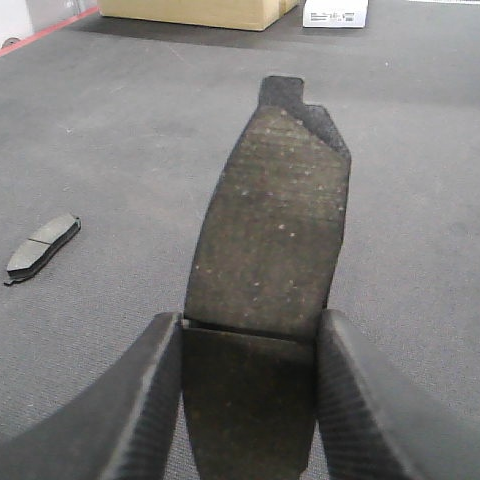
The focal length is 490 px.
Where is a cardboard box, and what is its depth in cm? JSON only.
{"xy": [230, 14], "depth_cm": 114.0}
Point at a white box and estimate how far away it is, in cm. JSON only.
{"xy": [347, 17], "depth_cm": 111.5}
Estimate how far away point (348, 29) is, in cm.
112.6
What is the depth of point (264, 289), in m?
0.116
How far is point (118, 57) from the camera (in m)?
1.044
